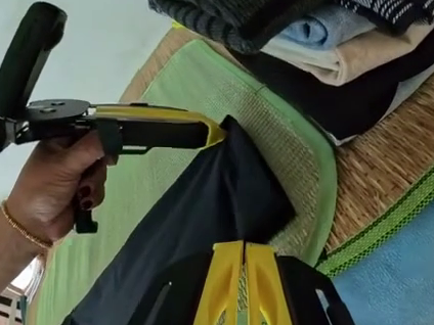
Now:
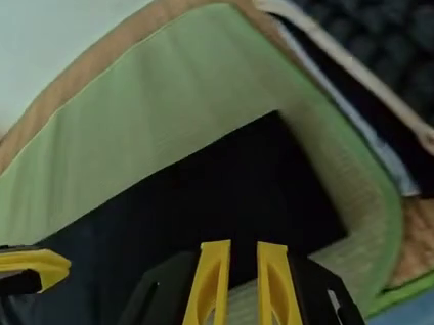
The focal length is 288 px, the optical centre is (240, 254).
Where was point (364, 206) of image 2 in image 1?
[301, 173]
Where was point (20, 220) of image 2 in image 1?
[74, 275]
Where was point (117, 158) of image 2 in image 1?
[129, 202]
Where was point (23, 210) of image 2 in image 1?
[76, 264]
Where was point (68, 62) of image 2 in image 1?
hidden
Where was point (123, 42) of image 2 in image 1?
[131, 101]
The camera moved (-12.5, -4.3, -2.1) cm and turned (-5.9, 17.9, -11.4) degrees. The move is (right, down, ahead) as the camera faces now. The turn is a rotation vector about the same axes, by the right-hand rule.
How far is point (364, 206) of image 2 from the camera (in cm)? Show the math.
Match in image 1: (301, 173)
Lens distortion: too large to triangulate
Estimated depth ~ 25.9 cm
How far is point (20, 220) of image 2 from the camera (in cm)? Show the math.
Match in image 1: (74, 275)
Lens distortion: too large to triangulate
Estimated depth ~ 53.8 cm
